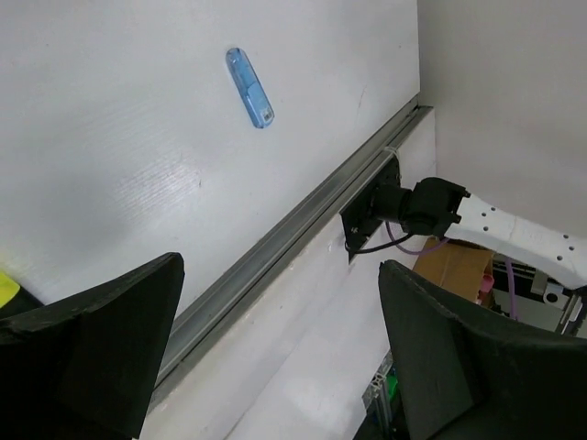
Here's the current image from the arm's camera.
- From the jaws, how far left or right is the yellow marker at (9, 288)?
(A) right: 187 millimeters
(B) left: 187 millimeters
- B
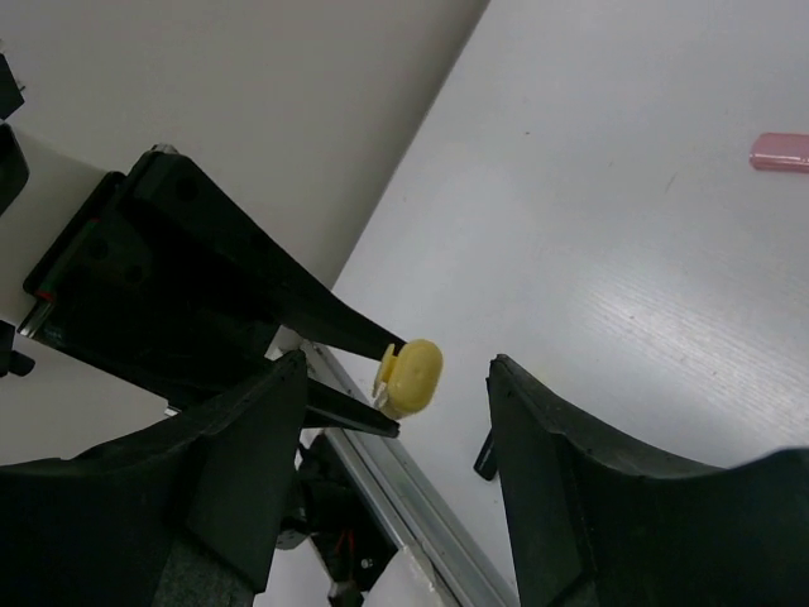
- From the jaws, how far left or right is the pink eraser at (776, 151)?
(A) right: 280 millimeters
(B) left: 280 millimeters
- A
